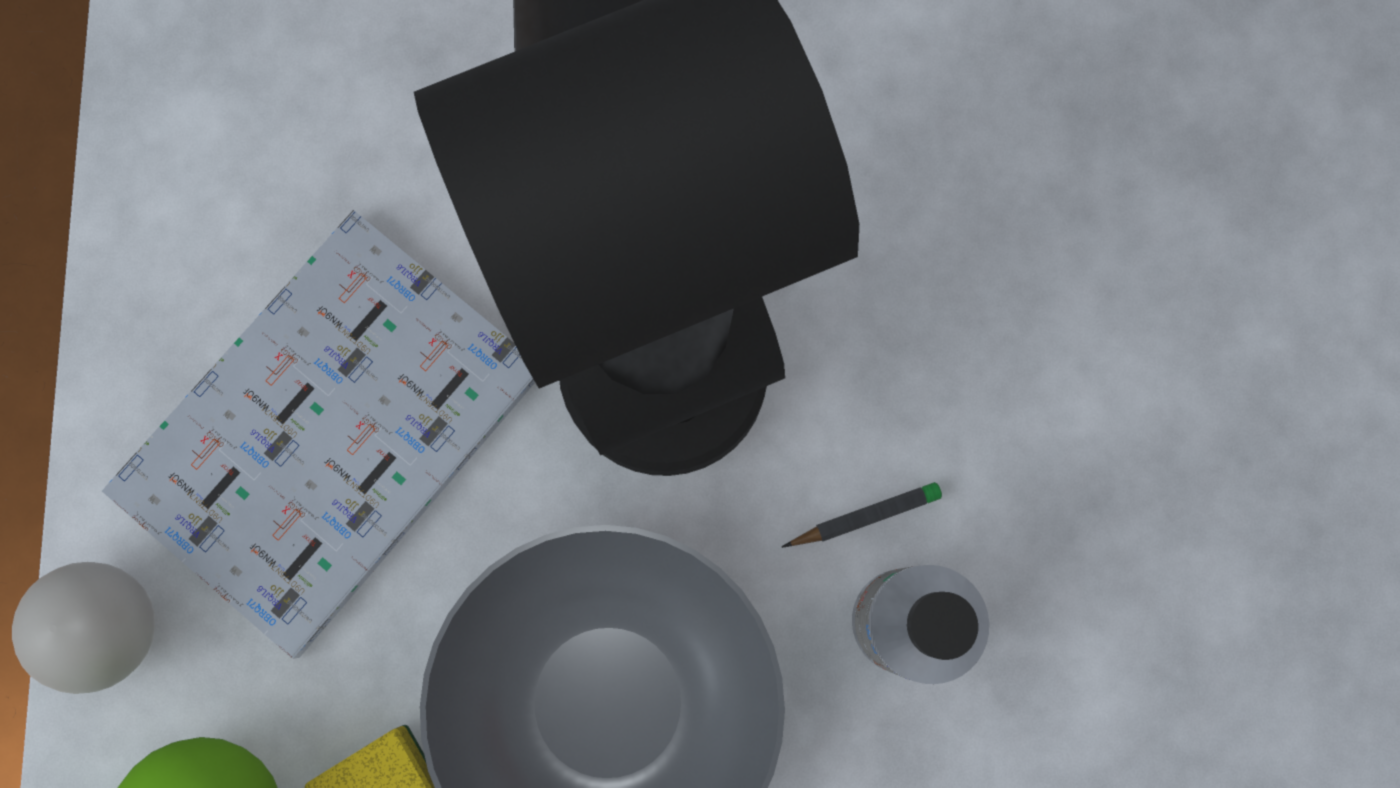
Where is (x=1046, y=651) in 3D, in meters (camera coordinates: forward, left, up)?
(0.708, -0.185, -0.138)

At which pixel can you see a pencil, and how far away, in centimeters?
[869,515], 71.1 centimeters

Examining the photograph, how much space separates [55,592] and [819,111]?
51.0 cm

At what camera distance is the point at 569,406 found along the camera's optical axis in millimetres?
696

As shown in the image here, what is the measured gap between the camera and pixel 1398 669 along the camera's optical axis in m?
0.706

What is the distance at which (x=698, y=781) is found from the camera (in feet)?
2.254

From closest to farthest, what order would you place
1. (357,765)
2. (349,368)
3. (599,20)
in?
(599,20), (357,765), (349,368)

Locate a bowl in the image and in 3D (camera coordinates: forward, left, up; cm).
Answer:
[602,671], at (70.4, 5.2, -14.8)

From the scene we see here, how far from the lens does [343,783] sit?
2.214ft

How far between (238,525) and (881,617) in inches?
13.58

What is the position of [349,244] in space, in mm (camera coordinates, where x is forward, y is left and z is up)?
(731, 194, 83)

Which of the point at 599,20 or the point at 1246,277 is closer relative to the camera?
the point at 599,20

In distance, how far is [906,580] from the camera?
0.622 m

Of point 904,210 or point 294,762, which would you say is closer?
point 294,762

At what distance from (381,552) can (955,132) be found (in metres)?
0.395

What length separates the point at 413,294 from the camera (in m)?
0.727

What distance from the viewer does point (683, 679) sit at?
0.703 metres

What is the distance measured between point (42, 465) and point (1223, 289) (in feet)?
4.254

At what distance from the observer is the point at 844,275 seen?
29.14 inches
